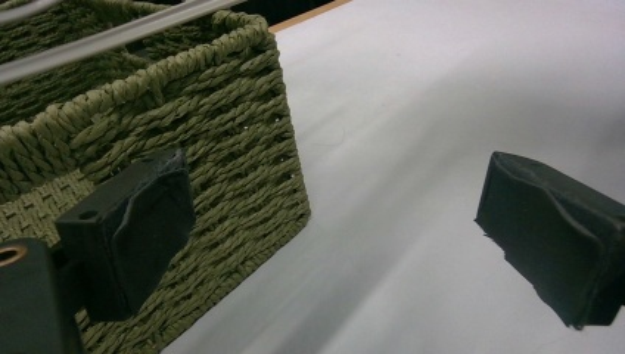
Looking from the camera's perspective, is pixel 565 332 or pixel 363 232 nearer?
pixel 565 332

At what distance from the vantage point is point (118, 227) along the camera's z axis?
0.208 ft

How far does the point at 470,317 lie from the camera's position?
146 mm

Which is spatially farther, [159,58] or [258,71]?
[159,58]

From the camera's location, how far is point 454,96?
29.7 centimetres

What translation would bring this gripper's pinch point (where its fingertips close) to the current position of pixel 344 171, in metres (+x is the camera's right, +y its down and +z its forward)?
(0.014, -0.010, 0.125)

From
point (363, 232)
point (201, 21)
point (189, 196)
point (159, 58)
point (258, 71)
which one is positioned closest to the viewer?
point (189, 196)

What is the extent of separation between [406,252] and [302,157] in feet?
0.381

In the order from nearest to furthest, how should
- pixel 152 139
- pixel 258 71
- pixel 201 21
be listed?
pixel 152 139, pixel 258 71, pixel 201 21

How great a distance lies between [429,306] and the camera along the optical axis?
153mm

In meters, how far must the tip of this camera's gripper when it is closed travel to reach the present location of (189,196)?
0.051

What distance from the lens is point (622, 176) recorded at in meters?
0.198

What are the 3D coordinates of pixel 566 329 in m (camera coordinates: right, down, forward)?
(0.111, 0.066, 0.137)

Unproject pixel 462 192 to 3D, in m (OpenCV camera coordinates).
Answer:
(0.097, 0.010, 0.205)

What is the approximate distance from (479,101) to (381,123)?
0.093 metres

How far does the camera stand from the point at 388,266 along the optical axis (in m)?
0.173

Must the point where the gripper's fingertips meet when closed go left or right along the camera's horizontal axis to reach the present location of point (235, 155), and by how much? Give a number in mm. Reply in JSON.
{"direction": "left", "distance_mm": 45}

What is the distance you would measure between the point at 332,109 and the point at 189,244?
204 mm

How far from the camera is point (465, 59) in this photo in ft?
1.168

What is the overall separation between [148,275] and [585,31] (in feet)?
1.661

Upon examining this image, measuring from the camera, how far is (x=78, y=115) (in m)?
0.093

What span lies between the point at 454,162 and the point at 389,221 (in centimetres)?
7.3

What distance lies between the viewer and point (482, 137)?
24.4 centimetres

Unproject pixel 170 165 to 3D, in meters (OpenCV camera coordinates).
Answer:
(-0.036, -0.003, 0.082)

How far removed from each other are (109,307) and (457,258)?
16.0cm

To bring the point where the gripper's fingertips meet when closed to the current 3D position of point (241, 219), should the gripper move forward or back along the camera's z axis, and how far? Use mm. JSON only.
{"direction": "forward", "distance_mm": 49}

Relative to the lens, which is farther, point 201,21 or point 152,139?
point 201,21
